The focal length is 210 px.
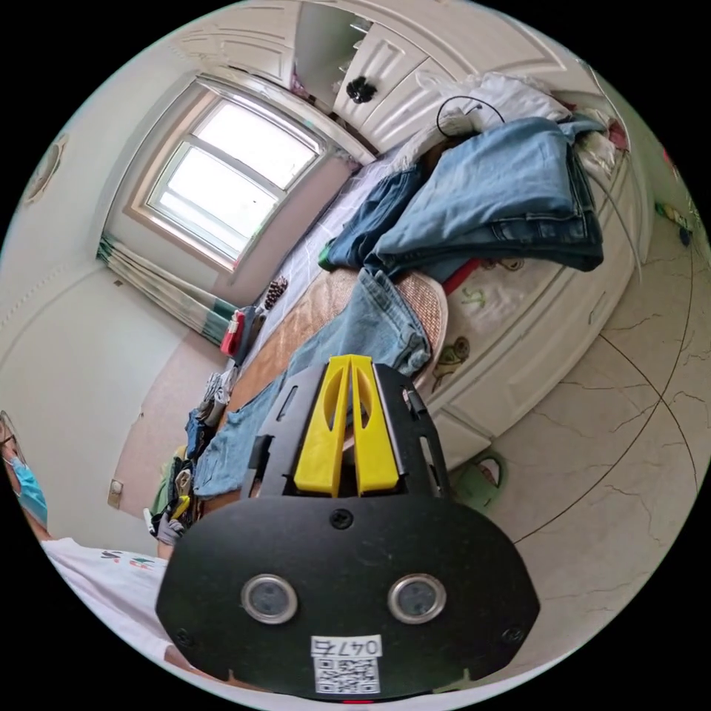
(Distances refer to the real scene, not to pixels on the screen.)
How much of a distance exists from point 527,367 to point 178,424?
2.920m

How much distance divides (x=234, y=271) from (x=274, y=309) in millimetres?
1820

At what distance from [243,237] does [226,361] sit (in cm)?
196.4

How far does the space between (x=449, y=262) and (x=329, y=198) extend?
9.503 ft

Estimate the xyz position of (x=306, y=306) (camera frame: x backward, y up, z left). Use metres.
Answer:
(-0.925, 0.265, 0.242)

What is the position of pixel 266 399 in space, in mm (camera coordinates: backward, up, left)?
(-721, -131, 341)

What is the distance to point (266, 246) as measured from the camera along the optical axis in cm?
252.3

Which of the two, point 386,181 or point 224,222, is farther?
point 224,222

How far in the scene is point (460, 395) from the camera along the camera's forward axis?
0.393 meters

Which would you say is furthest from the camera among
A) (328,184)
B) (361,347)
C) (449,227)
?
(328,184)

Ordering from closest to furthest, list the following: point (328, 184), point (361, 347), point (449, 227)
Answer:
point (449, 227), point (361, 347), point (328, 184)

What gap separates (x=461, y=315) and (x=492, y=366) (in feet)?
0.443

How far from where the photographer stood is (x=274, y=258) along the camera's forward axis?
104.67 inches

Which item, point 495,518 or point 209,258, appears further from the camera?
point 209,258

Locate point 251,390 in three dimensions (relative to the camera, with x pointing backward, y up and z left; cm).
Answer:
(-98.8, -13.7, 55.1)

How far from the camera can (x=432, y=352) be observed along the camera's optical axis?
0.298 meters

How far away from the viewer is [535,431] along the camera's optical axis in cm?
61.6

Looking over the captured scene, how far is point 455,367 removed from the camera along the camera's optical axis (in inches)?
11.85

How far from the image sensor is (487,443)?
705 mm

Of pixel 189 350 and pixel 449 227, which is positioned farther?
pixel 189 350

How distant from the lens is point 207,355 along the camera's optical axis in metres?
2.652

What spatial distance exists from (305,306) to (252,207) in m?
2.897

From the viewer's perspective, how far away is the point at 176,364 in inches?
85.93
